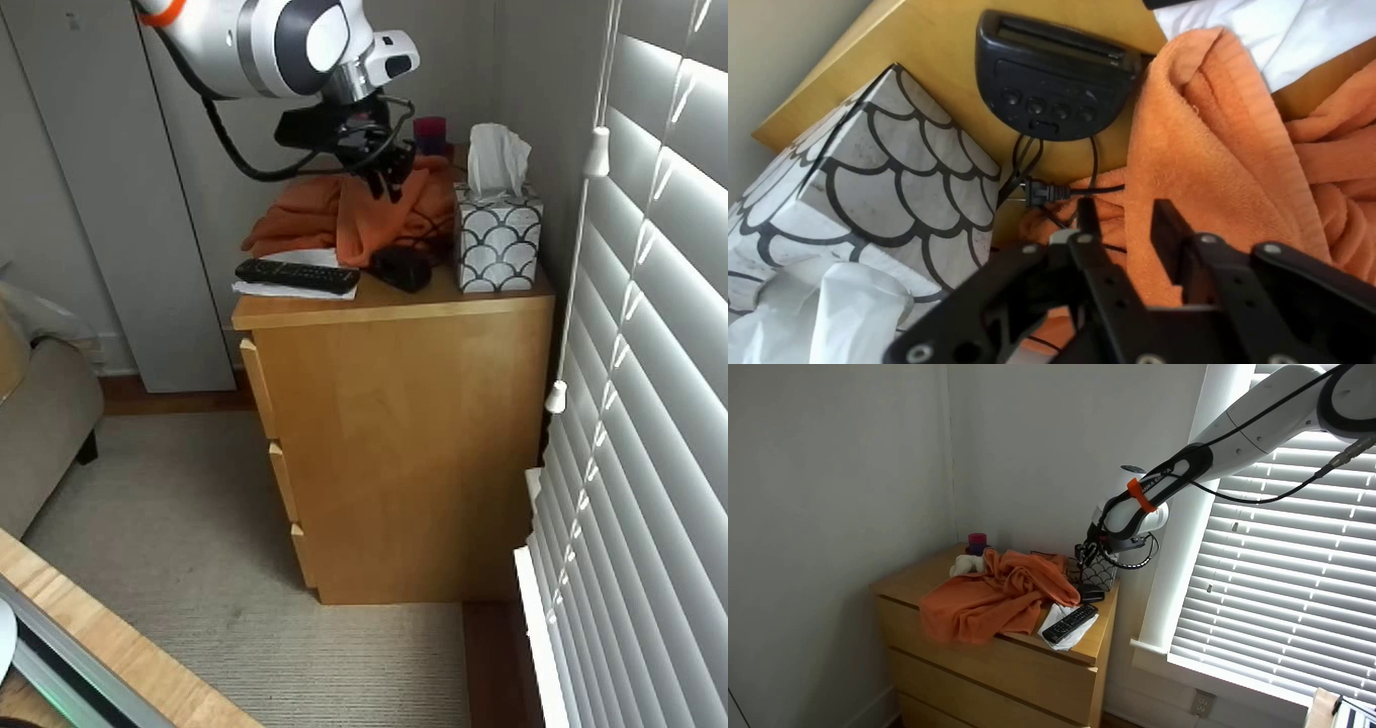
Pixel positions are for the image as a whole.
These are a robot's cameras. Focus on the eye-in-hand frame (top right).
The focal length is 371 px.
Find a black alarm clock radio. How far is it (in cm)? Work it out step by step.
Position in the image: (1057, 76)
Opposite edges: (975, 62), (1125, 102)
Apparent span = sqrt((1125 - 975)^2 + (102 - 62)^2) = 155 px
True span ≈ 9.0 cm
Depth = focal length * true span / apparent span = 371 * 9.0 / 155 = 21.5 cm
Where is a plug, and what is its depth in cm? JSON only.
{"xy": [1046, 193], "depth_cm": 29.8}
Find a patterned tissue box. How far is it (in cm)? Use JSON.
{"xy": [915, 177], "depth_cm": 21.4}
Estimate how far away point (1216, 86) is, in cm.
24.6
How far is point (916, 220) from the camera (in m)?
0.201
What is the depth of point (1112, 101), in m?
0.219
